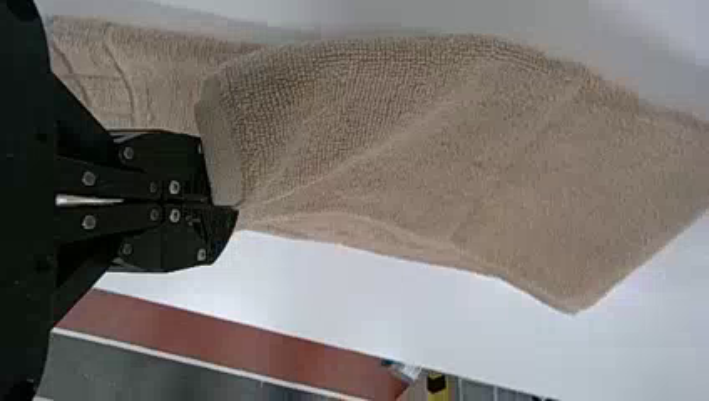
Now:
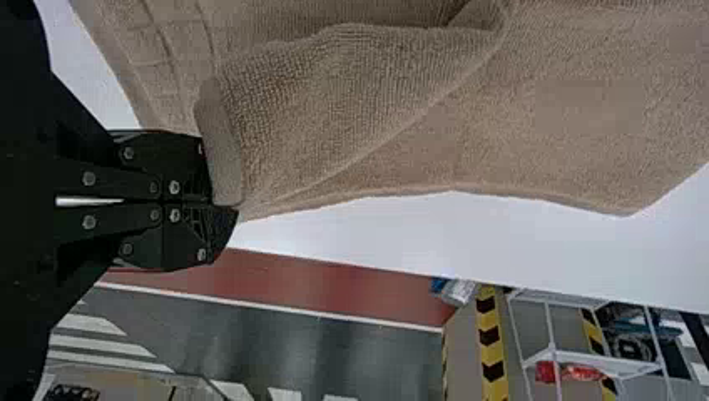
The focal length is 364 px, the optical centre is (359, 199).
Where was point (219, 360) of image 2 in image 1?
out of view
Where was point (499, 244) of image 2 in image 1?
[410, 324]
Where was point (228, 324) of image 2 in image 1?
[159, 380]
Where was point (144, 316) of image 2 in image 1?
[65, 364]
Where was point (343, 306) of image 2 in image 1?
[289, 372]
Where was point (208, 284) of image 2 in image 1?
[145, 333]
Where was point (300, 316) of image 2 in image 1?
[241, 379]
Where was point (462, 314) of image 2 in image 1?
[411, 392]
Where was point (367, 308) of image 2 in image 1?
[314, 376]
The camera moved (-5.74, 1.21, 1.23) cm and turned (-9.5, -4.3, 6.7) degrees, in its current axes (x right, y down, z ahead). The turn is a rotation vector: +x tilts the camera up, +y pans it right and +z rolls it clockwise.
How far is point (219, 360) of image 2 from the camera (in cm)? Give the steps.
In image 1: out of view, so can't triangulate
Depth by eye ≈ 482.6 cm
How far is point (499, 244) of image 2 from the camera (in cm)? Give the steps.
In image 1: (410, 324)
Lens distortion: small
With the camera's turn undone = (410, 324) rotated by (9.5, 4.3, -6.7) degrees = (446, 253)
Disparity in x = 446 − 499 = -53 px
Pixels from centre = 446 − 359 = 87 px
Depth = (focal length × move right − pixels from centre × move ahead) ÷ disparity = (364 × (-5.74) − 87 × 1.23) ÷ (-53) = (-2089.36 − 107.01) ÷ (-53) = -2196.37 ÷ (-53) = 41.4 cm
